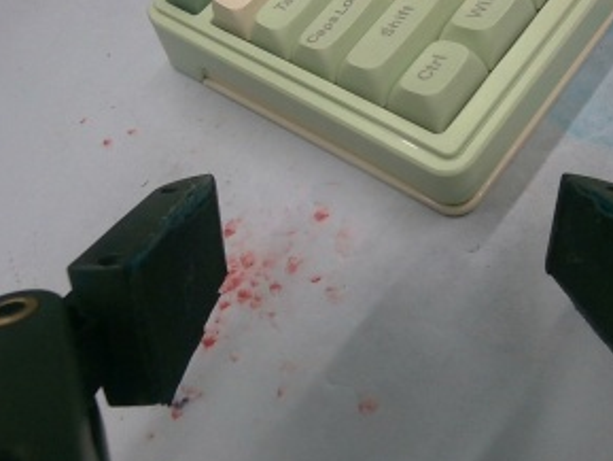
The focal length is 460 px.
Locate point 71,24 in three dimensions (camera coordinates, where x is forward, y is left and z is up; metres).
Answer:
(0.262, 0.124, 0.110)

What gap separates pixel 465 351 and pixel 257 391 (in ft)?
0.187

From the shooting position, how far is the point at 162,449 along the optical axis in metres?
0.132

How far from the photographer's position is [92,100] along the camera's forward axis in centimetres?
22.2

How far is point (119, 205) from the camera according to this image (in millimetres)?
183

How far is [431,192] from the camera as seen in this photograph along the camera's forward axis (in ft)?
0.398

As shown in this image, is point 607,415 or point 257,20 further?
point 257,20

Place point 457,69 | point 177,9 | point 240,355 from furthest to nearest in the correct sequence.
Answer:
point 177,9 → point 240,355 → point 457,69

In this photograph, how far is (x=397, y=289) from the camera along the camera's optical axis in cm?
12.4

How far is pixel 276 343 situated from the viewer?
13.2 centimetres

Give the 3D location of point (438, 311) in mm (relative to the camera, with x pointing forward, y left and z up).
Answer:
(117, -34, -21)

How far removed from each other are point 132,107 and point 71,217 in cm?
5.4

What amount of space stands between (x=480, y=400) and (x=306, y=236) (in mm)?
68

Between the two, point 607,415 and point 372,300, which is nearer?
point 607,415

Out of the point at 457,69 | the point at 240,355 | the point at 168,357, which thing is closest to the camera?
the point at 168,357

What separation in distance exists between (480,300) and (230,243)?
3.19 inches

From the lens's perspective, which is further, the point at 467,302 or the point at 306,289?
the point at 306,289

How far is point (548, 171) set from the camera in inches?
4.74

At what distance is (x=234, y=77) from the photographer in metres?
0.164

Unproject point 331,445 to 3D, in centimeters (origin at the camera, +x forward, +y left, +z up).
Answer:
(11.3, -0.7, -5.3)

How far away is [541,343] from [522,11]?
0.086m

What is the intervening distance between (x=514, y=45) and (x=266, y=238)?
9.1 centimetres

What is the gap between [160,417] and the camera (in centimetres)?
13.6
